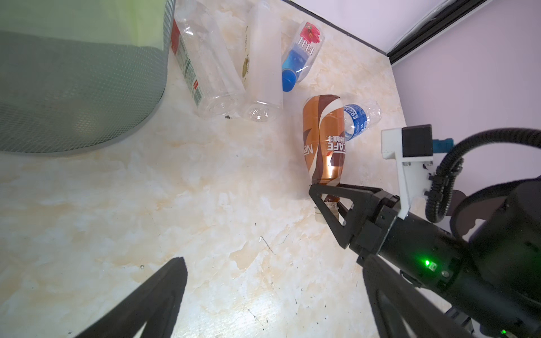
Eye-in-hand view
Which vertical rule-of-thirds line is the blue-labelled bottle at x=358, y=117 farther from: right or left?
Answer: left
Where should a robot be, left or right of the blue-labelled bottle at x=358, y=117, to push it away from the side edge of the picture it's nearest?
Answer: right
